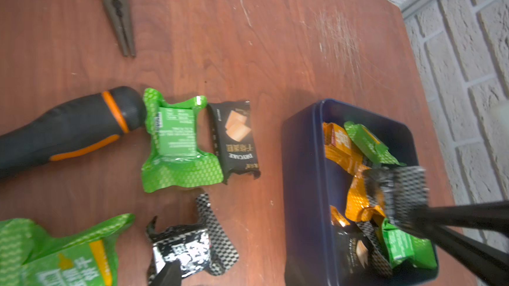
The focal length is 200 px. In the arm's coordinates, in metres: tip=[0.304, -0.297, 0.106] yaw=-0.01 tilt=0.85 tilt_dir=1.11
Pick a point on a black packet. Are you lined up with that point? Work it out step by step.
Black packet: at (230, 114)
Where the gripper would land if lowered vertically: (196, 246)
Error right in the picture: about 0.032 m
Error up in the picture: about 0.118 m
Picture right, in the arm's axes = (cos(yaw), sin(yaw)) = (cos(-0.01), sin(-0.01)) = (1.000, -0.010)
Picture up, in the arm's axes = (-sin(yaw), cos(yaw)) = (0.010, 1.000)
Move = error right * picture right + error up * picture up = 0.032 * (1.000, -0.010) + 0.118 * (0.010, 1.000) = (0.033, 0.118) m
Target = tip + move = (0.304, -0.297) + (0.033, 0.118) = (0.337, -0.179) m
Length of the move = sqrt(0.033^2 + 0.118^2) = 0.123 m
Lined up (within 0.02 m)? 0.123 >= 0.02, so no
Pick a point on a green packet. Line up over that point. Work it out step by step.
Green packet: at (179, 165)
Where the gripper would land if lowered vertically: (196, 246)
Error right in the picture: about -0.018 m
Error up in the picture: about 0.061 m
Picture right, in the arm's axes = (cos(yaw), sin(yaw)) = (cos(-0.01), sin(-0.01)) = (1.000, -0.010)
Picture up, in the arm's axes = (-sin(yaw), cos(yaw)) = (0.010, 1.000)
Move = error right * picture right + error up * picture up = -0.018 * (1.000, -0.010) + 0.061 * (0.010, 1.000) = (-0.017, 0.061) m
Target = tip + move = (0.304, -0.297) + (-0.017, 0.061) = (0.287, -0.236) m
Length of the move = sqrt((-0.017)^2 + 0.061^2) = 0.063 m
Lined up to begin with (within 0.02 m)? 0.063 >= 0.02, so no
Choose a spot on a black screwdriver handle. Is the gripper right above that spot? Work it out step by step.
Black screwdriver handle: at (88, 122)
Where the gripper would land if lowered vertically: (196, 246)
Error right in the picture: about -0.082 m
Error up in the picture: about 0.079 m
Picture right, in the arm's axes = (cos(yaw), sin(yaw)) = (cos(-0.01), sin(-0.01)) = (1.000, -0.010)
Picture up, in the arm's axes = (-sin(yaw), cos(yaw)) = (0.010, 1.000)
Move = error right * picture right + error up * picture up = -0.082 * (1.000, -0.010) + 0.079 * (0.010, 1.000) = (-0.081, 0.080) m
Target = tip + move = (0.304, -0.297) + (-0.081, 0.080) = (0.223, -0.217) m
Length of the move = sqrt((-0.081)^2 + 0.080^2) = 0.114 m
Lined up (within 0.02 m)? 0.114 >= 0.02, so no
